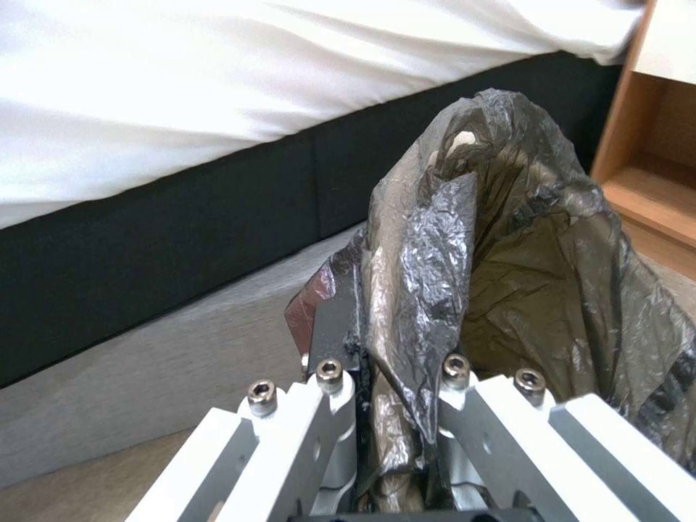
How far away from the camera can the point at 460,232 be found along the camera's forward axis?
4.92 inches

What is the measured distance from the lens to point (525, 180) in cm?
16.8

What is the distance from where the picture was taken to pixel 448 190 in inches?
5.29

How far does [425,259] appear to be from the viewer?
121 mm

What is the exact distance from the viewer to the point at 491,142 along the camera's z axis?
0.483ft

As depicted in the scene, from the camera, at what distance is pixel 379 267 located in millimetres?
123
